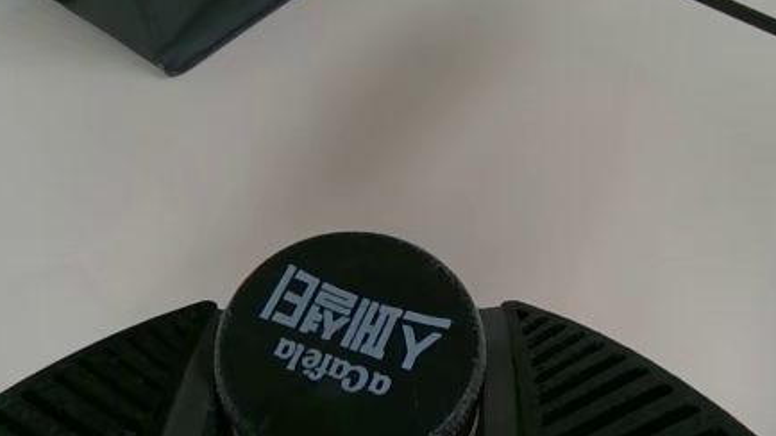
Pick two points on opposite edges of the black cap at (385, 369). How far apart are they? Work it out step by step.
Actual size ≈ 3.9 cm
Endpoints: (217, 369), (483, 369)
Apparent size = 483 - 217 = 266 px
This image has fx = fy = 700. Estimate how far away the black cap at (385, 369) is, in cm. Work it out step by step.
Depth = focal length × actual size / apparent size = 700 × 3.9 / 266 = 10.3 cm
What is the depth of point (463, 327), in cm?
10.5
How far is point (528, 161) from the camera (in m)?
0.405
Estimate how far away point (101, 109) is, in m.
0.424
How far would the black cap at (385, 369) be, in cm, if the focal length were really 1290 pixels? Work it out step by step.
Depth = focal length × actual size / apparent size = 1290 × 3.9 / 266 = 18.9 cm
